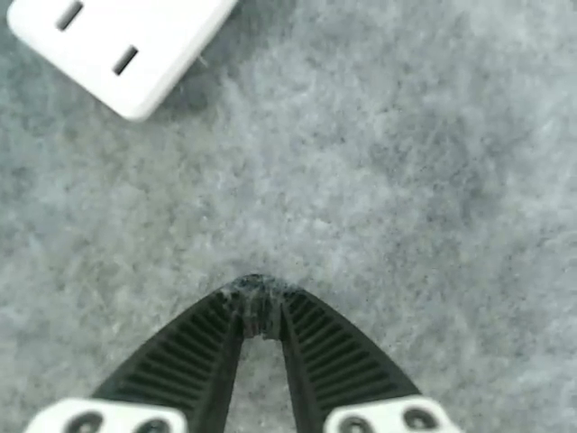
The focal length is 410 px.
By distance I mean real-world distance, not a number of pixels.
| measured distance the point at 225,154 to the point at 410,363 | 3.4 inches |
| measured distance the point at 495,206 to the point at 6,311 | 5.5 inches |
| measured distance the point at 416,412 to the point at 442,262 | 2.2 inches |
